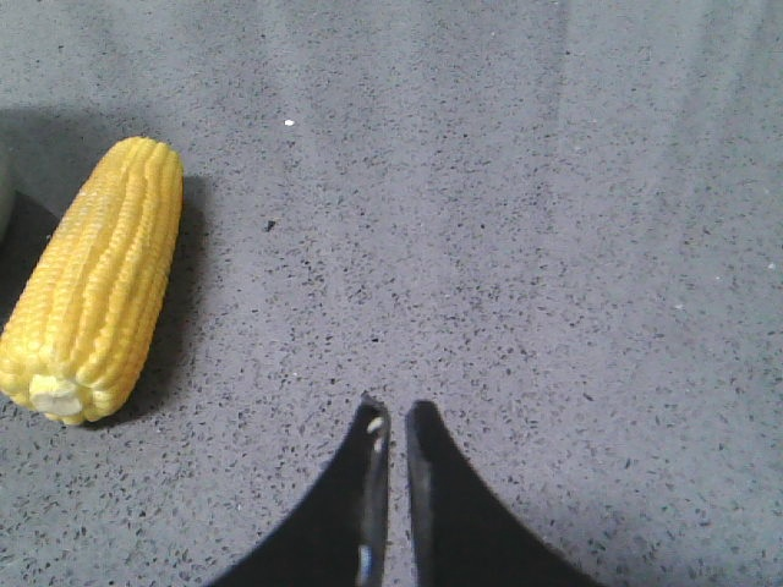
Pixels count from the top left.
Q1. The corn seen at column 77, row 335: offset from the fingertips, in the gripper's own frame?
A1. 112 mm left, then 22 mm down, then 96 mm forward

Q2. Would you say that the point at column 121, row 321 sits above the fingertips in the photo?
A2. yes

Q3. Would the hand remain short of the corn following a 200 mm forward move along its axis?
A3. no

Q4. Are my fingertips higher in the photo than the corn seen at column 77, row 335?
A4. no

